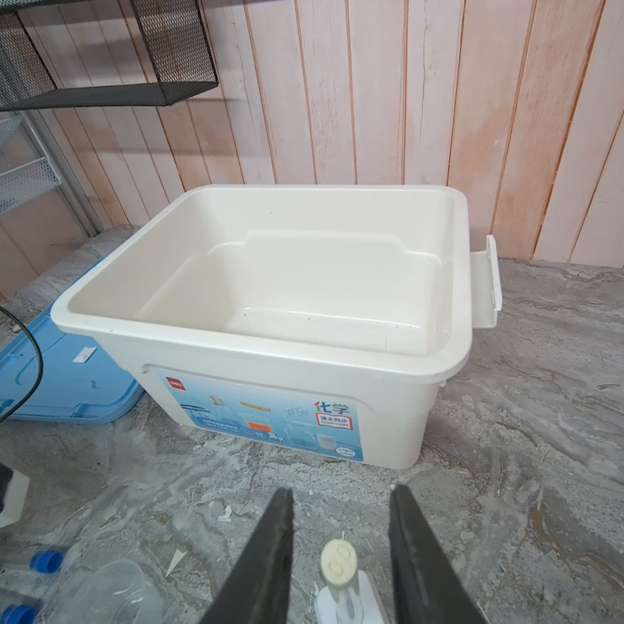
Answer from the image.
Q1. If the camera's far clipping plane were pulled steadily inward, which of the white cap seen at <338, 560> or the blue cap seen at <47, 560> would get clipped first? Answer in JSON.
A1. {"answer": "the blue cap"}

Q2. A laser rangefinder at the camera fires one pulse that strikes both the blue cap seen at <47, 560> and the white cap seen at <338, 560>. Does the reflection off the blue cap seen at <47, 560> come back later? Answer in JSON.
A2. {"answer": "yes"}

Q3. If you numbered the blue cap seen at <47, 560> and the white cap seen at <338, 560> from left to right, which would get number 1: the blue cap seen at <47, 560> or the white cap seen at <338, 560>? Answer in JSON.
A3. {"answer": "the blue cap"}

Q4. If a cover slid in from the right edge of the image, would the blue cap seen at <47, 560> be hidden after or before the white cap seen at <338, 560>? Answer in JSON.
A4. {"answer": "after"}

